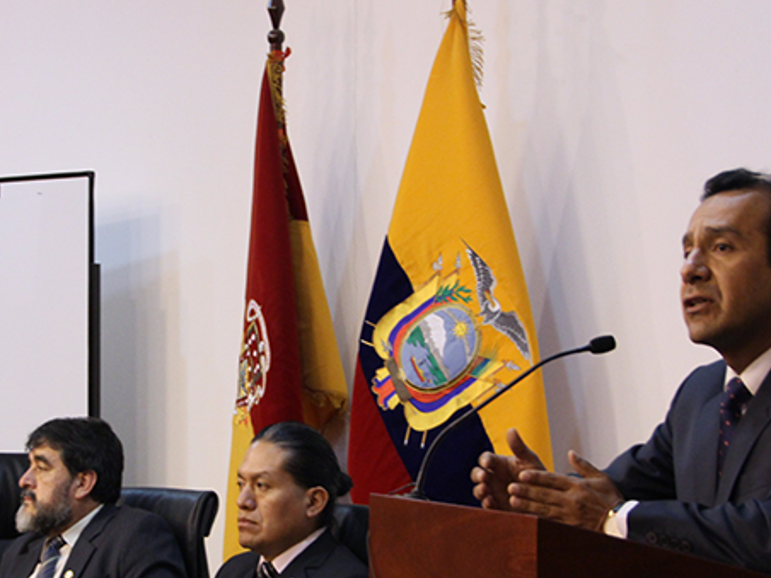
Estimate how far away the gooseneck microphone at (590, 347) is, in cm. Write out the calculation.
Edges: (407, 494), (610, 335)
Real span across the line of sight ~ 36.7 cm
Span in the image = sqrt((610 - 407)**2 + (494 - 335)**2) = 258 px
Focal length ~ 1410 px
Distance = focal length * real span / span in the image = 1410 * 36.7 / 258 = 200.6 cm
